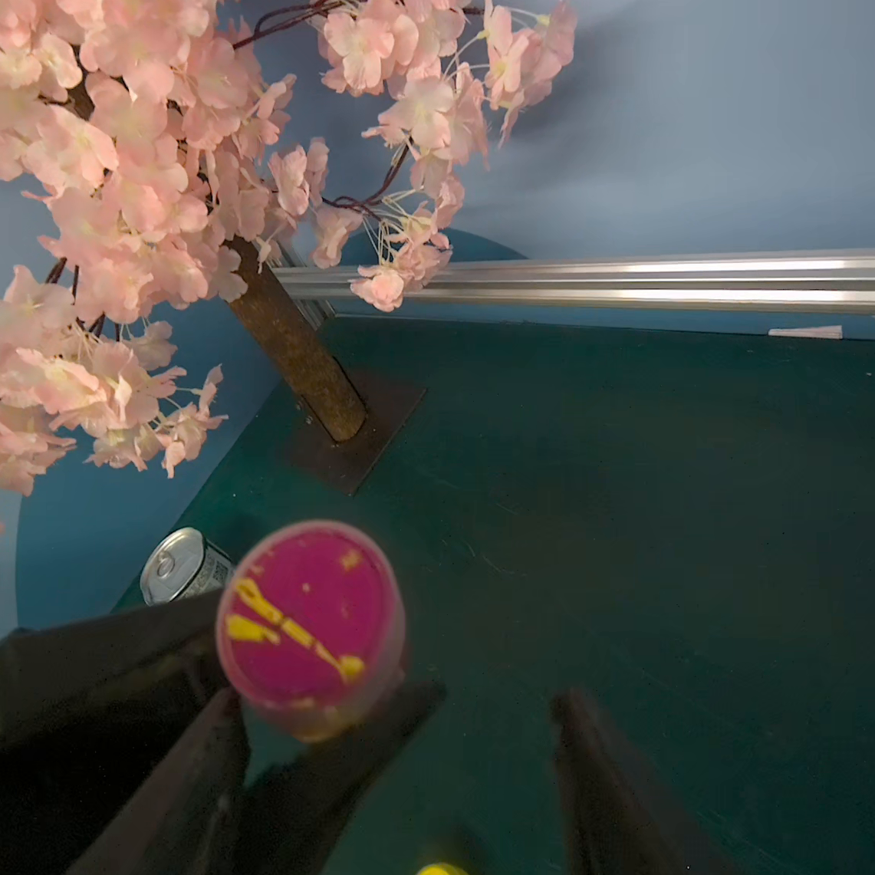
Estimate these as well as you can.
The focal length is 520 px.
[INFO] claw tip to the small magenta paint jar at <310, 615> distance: 26 millimeters.
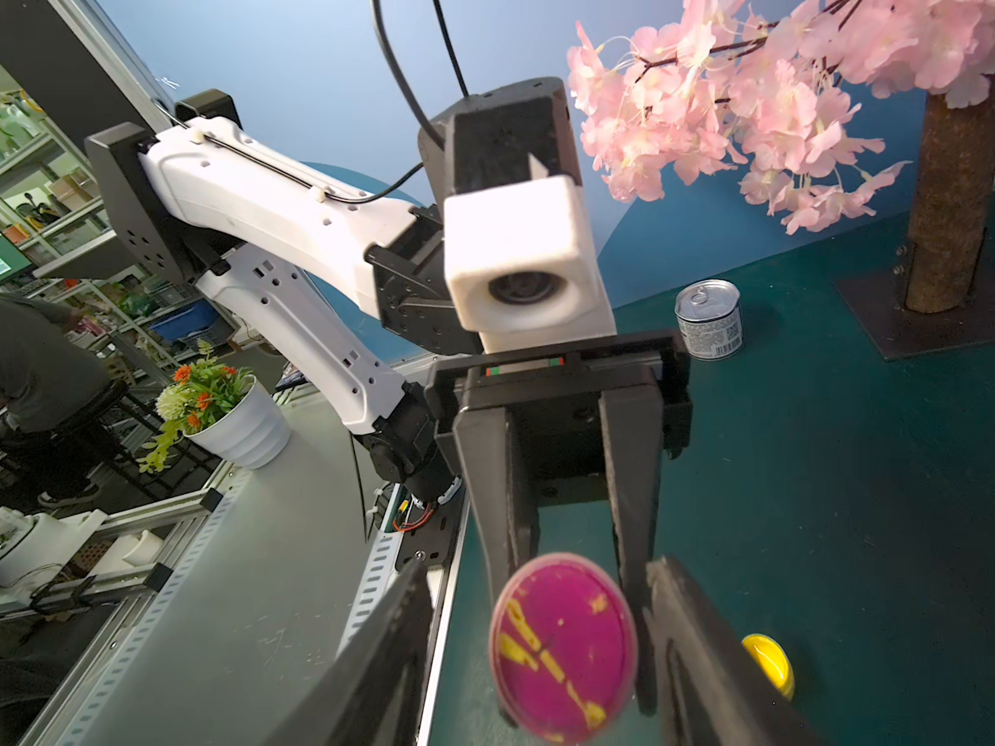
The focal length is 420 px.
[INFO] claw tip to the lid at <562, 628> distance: 10 millimeters.
